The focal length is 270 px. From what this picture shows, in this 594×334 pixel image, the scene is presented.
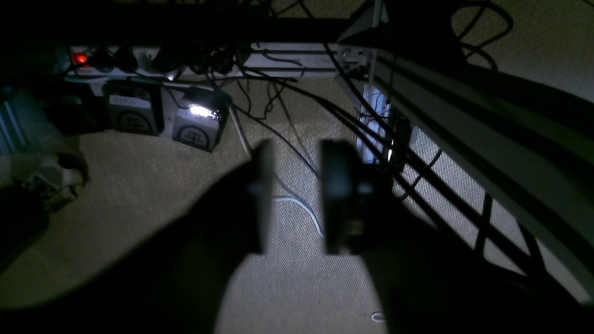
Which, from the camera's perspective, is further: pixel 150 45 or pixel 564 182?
pixel 150 45

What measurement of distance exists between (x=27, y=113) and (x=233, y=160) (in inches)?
18.43

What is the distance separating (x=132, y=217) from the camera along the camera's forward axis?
727 millimetres

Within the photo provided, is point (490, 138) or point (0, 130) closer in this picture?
point (490, 138)

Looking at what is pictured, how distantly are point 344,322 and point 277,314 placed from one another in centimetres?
21.2

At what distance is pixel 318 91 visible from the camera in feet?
1.84

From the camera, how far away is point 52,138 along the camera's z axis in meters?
0.64

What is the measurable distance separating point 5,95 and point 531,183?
892 mm

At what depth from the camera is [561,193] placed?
125mm

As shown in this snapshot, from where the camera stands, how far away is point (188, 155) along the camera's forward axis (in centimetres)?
63.6

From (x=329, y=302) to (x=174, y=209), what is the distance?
514 millimetres

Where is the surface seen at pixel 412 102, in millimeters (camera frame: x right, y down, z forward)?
(119, -67, 279)

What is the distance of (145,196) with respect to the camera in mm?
695

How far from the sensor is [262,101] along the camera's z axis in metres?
0.58

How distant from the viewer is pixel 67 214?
0.73 m

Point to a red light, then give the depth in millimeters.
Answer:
[79,57], 453 millimeters

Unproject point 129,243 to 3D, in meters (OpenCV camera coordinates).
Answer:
(-0.473, 0.217, 0.770)

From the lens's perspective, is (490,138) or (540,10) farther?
(540,10)
